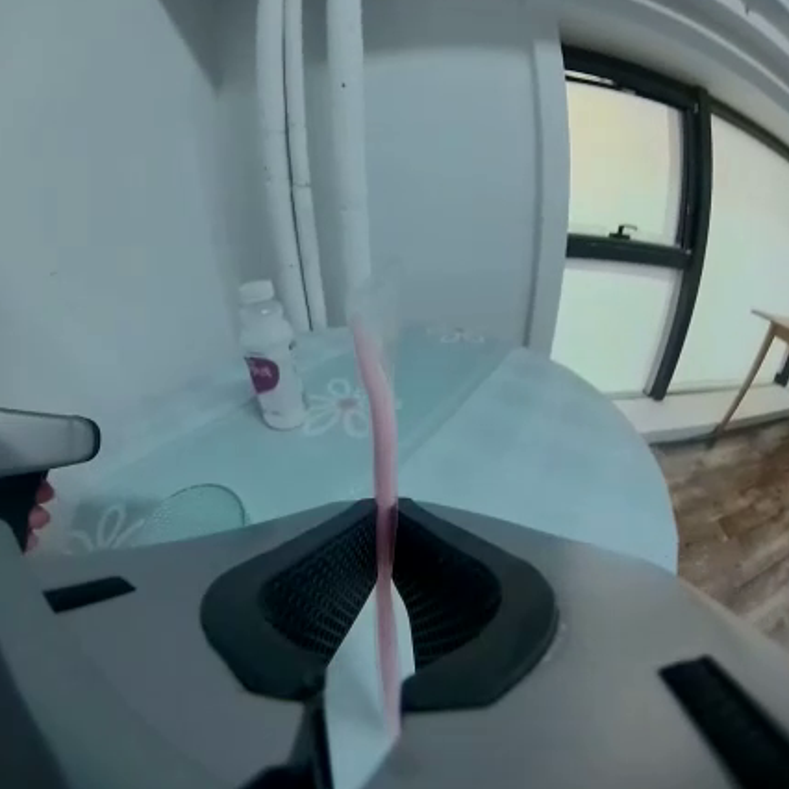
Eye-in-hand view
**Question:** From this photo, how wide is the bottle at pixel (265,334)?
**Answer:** About 5.7 centimetres

